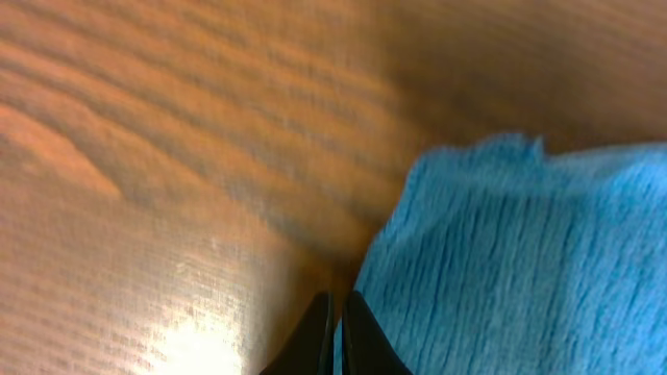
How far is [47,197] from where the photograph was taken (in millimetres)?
109

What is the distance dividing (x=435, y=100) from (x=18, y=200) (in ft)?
0.47

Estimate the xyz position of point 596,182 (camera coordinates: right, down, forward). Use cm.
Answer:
(8.4, -0.2, 10.8)

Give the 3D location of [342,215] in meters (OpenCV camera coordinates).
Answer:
(0.002, 0.009, 0.112)

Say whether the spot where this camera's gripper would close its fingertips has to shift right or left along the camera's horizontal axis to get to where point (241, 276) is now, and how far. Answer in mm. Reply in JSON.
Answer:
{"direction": "left", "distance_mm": 29}

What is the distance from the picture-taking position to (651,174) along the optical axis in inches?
4.26

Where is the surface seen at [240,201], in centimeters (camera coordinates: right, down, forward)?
(-3.1, 0.4, 11.1)

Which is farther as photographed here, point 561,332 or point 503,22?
point 503,22

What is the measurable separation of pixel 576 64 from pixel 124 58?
0.16m

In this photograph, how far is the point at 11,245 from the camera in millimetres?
107

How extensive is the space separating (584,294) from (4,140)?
19.4 centimetres

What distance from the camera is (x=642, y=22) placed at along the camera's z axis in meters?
0.13

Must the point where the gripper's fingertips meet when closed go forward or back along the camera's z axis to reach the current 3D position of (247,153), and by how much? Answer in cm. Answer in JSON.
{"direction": "forward", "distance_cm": 1.8}

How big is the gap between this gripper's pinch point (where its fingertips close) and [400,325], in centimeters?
2.5

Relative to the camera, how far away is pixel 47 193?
109mm

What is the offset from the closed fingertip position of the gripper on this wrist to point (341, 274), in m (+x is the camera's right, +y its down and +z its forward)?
(0.003, -0.006, 0.014)

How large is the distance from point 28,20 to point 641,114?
220mm

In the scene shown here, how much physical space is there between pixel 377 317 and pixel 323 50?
0.301 feet

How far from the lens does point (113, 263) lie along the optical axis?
0.351 feet

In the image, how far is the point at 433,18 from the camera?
12.3 cm

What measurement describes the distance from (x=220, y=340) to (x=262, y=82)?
0.09 m

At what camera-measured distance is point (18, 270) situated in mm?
106

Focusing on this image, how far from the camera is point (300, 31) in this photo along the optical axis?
0.12 metres
